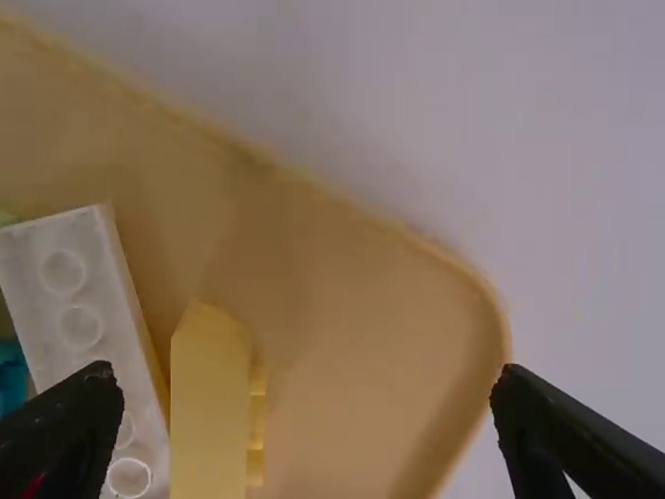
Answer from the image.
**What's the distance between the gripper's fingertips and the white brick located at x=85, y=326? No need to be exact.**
0.07 m, roughly.

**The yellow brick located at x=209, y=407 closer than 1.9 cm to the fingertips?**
no

